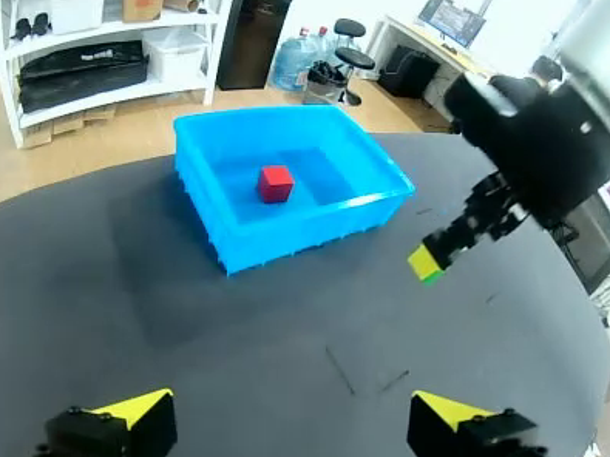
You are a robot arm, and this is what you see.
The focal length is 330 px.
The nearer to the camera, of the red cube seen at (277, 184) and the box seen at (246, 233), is the box.
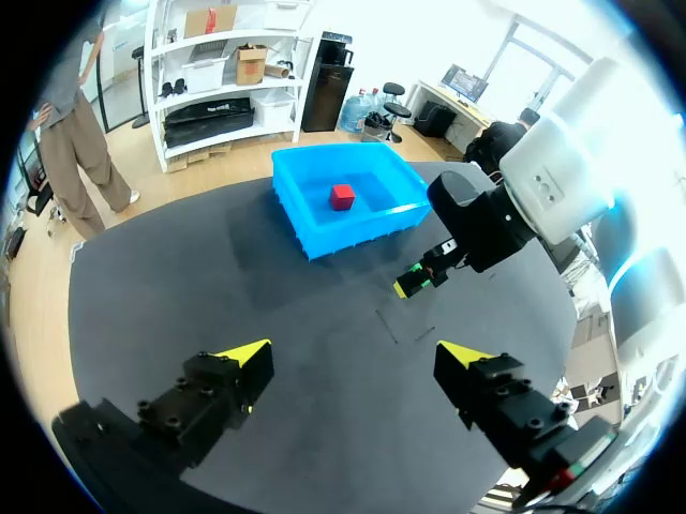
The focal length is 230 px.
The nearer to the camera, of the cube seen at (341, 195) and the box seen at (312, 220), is the box.
